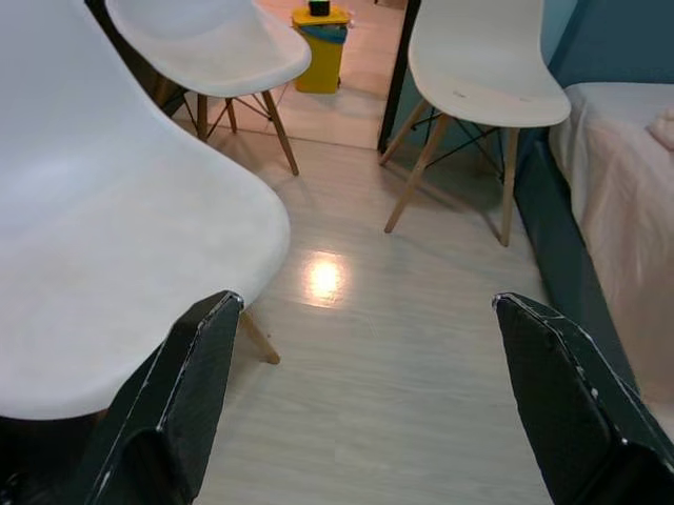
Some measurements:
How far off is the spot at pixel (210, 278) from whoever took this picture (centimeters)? 57.7 centimeters
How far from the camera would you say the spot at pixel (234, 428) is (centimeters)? 83.7 centimeters
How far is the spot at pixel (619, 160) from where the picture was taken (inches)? 35.5 inches
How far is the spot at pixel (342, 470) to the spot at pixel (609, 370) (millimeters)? 837 millimeters
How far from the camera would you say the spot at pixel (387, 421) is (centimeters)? 87.0 centimeters
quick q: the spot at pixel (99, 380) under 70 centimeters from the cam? yes
